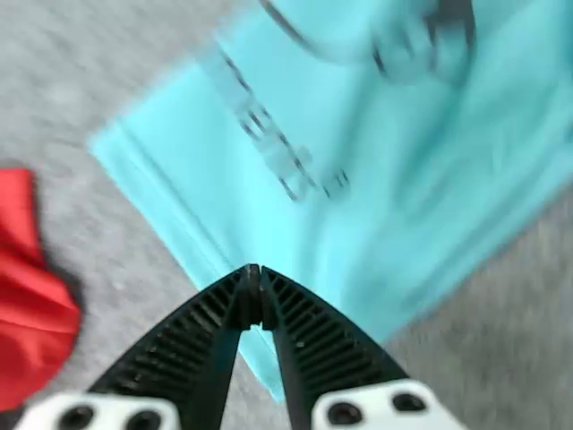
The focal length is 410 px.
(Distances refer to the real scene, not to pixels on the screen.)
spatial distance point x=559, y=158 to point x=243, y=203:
0.137 m
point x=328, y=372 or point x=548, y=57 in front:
point x=328, y=372
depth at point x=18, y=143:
0.191 m
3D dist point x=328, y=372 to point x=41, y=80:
0.182 m
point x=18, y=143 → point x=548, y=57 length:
0.237 m
